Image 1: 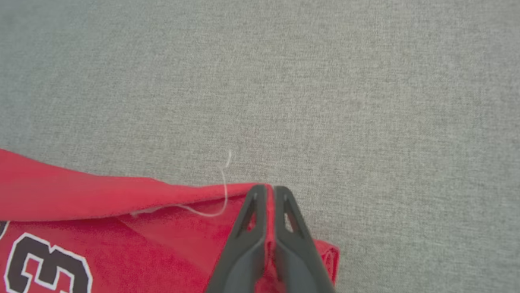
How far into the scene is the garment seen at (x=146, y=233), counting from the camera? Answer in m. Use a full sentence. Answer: The camera sees the garment seen at (x=146, y=233) at a depth of 0.176 m.
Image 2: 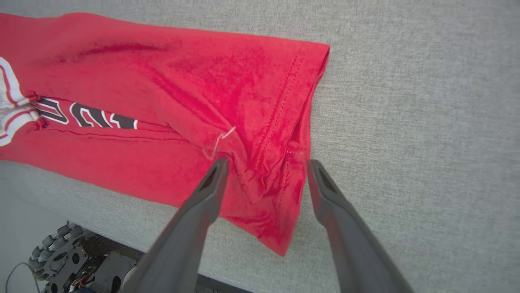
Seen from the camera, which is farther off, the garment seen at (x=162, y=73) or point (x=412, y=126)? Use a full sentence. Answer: Of the garment seen at (x=162, y=73) and point (x=412, y=126), the one with the larger depth is the garment seen at (x=162, y=73).
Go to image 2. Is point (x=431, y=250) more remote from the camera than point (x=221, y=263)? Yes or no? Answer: No
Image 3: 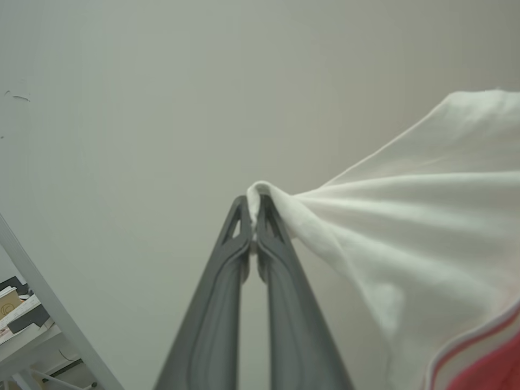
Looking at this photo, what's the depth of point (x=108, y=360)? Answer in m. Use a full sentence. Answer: From the viewpoint of this photo, point (x=108, y=360) is 0.421 m away.
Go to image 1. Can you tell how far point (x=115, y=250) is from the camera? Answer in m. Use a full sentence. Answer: Point (x=115, y=250) lies at roughly 0.176 m from the camera.
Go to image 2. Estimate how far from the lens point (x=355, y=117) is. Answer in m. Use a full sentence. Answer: Relative to the camera, point (x=355, y=117) sits at a depth of 0.132 m.
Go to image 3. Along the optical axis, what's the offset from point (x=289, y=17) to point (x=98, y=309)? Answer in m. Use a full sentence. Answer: The additional distance from the camera to point (x=98, y=309), beyond point (x=289, y=17), is 0.059 m.
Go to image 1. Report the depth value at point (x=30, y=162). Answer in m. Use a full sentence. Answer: The depth of point (x=30, y=162) is 0.219 m.
